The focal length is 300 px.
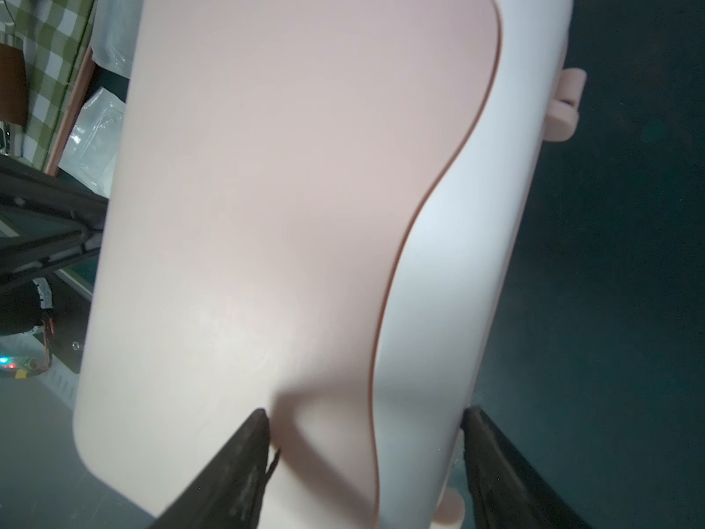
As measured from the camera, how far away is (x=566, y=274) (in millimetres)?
207

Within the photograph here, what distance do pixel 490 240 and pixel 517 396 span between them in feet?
0.65

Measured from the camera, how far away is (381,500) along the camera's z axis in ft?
0.28

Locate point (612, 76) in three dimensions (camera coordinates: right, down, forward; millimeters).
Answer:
(178, -120, 196)

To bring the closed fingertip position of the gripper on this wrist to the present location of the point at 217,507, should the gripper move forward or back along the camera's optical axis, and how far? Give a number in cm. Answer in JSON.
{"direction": "back", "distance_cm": 2.7}

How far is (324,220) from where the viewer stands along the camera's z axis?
82 millimetres

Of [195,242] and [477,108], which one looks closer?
[477,108]

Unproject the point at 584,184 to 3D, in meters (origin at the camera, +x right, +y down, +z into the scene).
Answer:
(0.162, -0.052, 0.203)

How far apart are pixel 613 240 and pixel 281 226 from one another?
0.23 m

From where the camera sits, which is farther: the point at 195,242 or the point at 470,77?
the point at 195,242

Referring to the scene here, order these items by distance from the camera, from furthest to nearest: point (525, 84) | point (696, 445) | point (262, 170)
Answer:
point (696, 445), point (262, 170), point (525, 84)

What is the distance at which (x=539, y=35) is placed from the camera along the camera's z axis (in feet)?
0.22

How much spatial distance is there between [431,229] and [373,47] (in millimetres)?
46

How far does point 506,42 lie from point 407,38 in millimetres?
23

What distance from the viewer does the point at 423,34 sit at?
2.81 inches

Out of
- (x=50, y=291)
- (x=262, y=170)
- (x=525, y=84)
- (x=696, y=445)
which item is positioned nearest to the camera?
(x=525, y=84)

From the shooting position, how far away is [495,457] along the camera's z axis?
0.230 feet

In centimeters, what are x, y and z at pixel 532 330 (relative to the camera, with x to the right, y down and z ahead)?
(13.2, 4.5, 21.5)

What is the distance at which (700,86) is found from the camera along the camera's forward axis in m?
0.18

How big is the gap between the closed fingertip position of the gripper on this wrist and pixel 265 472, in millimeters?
33

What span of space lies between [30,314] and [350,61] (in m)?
0.45

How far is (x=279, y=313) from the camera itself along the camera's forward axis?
0.295ft

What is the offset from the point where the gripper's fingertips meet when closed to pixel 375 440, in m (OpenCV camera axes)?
(0.004, -0.003, -0.012)

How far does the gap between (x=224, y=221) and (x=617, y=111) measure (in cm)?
25.7

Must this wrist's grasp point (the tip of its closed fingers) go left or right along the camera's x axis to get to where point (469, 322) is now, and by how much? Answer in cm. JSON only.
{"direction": "right", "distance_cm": 2.7}

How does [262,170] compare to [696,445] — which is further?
[696,445]

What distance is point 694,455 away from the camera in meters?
0.19
